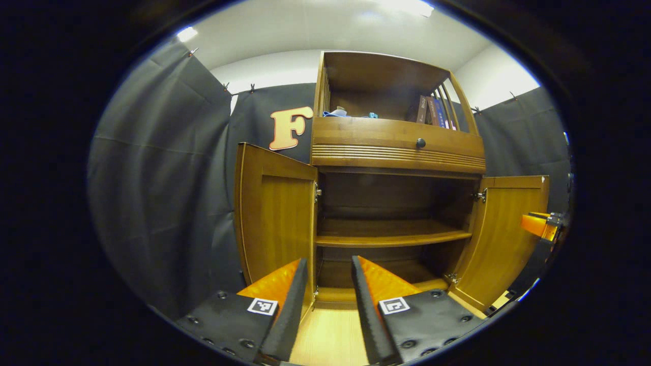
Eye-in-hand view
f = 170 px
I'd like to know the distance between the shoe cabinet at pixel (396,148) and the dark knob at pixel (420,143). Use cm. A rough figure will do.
7 cm.

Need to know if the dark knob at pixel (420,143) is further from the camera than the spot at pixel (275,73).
No.

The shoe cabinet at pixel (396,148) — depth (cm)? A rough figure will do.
38 cm.

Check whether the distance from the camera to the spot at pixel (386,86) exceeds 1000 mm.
No.

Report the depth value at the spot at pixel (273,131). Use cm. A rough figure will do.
93 cm.

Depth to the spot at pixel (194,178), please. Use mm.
623 mm.

